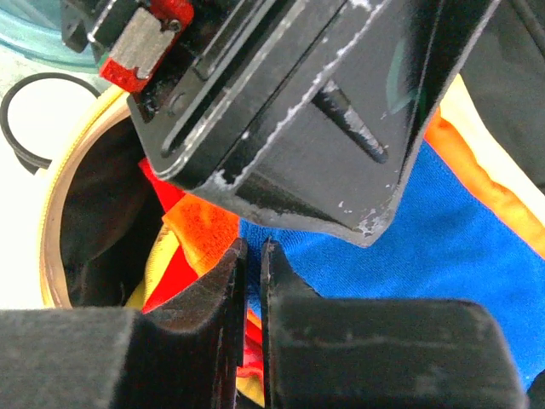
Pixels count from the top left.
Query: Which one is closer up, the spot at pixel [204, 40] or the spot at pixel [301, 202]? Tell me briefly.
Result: Should be the spot at pixel [204, 40].
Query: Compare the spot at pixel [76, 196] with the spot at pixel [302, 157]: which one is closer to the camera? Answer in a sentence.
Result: It looks like the spot at pixel [302, 157] is nearer.
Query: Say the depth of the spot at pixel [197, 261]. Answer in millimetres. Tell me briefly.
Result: Looks like 182 mm.
